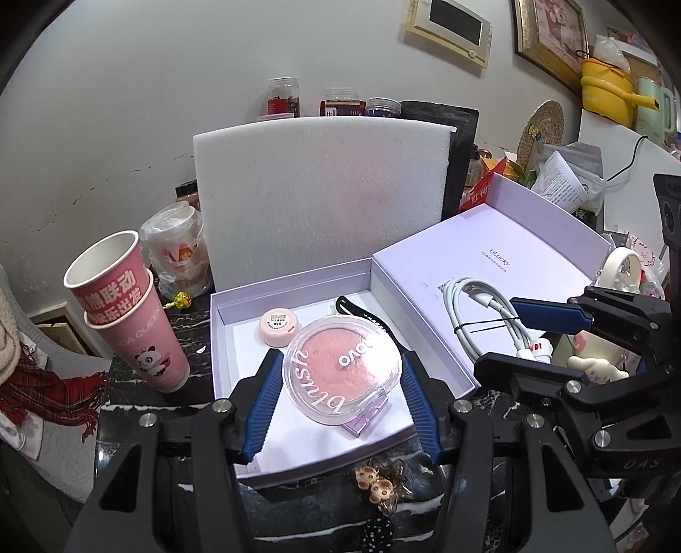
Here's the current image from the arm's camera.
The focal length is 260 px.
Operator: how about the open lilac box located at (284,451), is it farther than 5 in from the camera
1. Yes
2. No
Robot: 1
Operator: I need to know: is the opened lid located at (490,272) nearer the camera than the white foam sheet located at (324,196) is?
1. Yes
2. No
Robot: 1
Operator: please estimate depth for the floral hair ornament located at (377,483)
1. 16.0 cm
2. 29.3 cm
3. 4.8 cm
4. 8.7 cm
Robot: 1
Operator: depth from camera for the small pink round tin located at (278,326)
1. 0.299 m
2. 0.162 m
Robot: 1
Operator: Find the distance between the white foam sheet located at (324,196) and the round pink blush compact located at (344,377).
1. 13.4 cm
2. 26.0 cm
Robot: 2
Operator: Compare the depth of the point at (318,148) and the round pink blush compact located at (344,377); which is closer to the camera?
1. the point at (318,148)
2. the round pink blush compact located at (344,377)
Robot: 2
